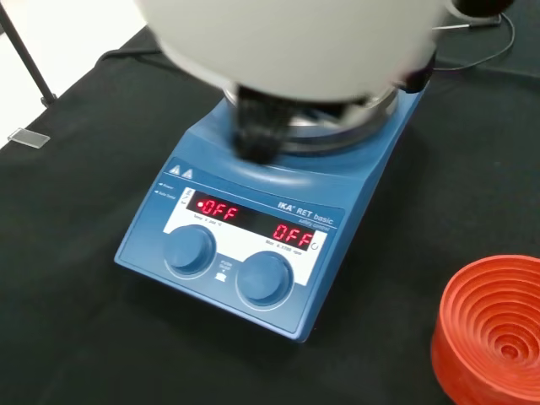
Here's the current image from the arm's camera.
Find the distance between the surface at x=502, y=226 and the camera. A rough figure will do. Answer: Looks like 40 centimetres.
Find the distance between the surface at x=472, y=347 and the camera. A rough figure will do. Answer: Looks like 31 centimetres.
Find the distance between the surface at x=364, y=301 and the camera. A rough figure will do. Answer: Looks like 37 centimetres.
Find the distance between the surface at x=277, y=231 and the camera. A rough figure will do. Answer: Looks like 37 centimetres.
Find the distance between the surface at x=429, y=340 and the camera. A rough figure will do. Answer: Looks like 35 centimetres.
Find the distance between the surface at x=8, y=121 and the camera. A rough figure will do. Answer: Looks like 166 centimetres.
